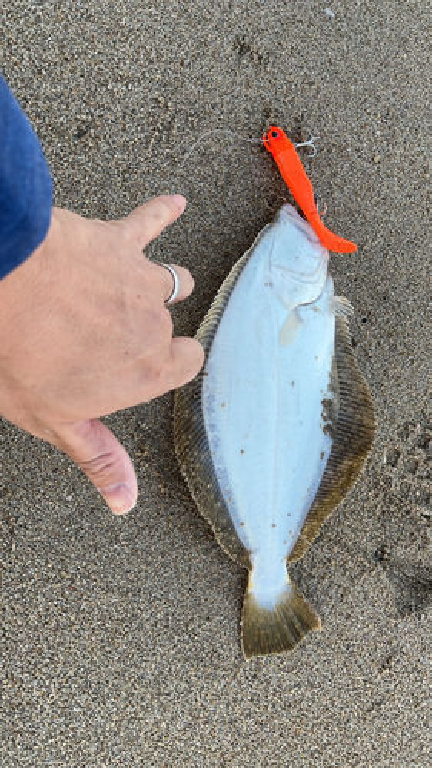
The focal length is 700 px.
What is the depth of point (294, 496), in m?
0.553
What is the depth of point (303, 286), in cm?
55.5
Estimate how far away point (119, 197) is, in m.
0.562
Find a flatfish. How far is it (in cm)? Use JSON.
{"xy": [275, 423], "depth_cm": 54.4}
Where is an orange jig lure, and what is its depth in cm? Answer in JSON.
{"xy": [302, 188], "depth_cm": 57.1}
